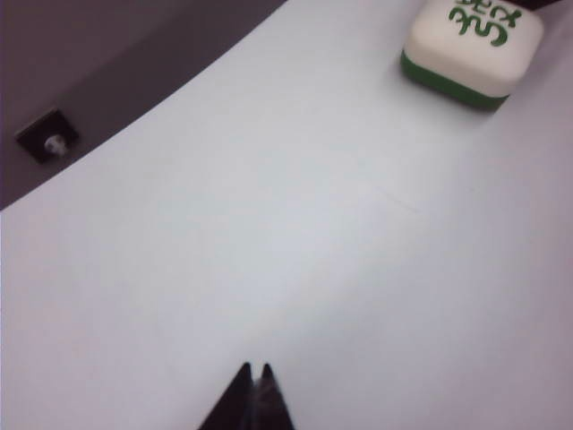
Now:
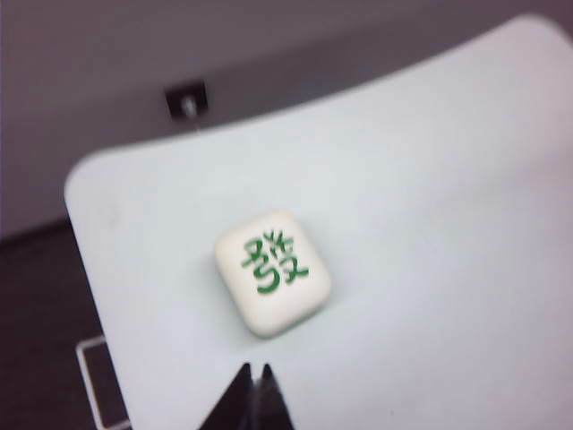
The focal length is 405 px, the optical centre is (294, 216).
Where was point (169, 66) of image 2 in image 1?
[3, 105]
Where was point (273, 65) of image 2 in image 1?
[134, 56]
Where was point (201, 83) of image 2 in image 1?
[56, 113]
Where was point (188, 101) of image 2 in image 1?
[50, 136]
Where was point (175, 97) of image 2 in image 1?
[32, 137]
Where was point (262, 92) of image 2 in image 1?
[137, 92]
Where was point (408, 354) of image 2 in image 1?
[433, 360]
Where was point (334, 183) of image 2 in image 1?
[251, 175]
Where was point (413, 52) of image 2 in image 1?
out of view
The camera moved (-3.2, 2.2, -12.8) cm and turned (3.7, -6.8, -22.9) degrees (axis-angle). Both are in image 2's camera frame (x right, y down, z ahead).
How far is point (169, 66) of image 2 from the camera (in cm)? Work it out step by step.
Match in image 1: (3, 105)
Lens distortion: small
Without the rotation = (3, 105) rotated by (-3.7, 6.8, 22.9) degrees = (128, 52)
Shift in x = 128 − 169 = -41 px
Pixels from centre = 128 − 294 = -166 px
Depth = (focal length × move right − pixels from centre × move ahead) ÷ shift = (405 × (-3.2) − (-166) × (-12.8)) ÷ (-41) = (-1296 − 2124.8) ÷ (-41) = -3420.8 ÷ (-41) = 83.4 cm
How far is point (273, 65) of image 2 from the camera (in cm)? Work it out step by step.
Match in image 1: (134, 56)
Lens distortion: small
Without the rotation = (134, 56) rotated by (-3.7, 6.8, 22.9) degrees = (254, 52)
Shift in x = 254 − 273 = -19 px
Pixels from centre = 254 − 294 = -40 px
Depth = (focal length × move right − pixels from centre × move ahead) ÷ shift = (405 × (-3.2) − (-40) × (-12.8)) ÷ (-19) = (-1296 − 512) ÷ (-19) = -1808 ÷ (-19) = 95.2 cm
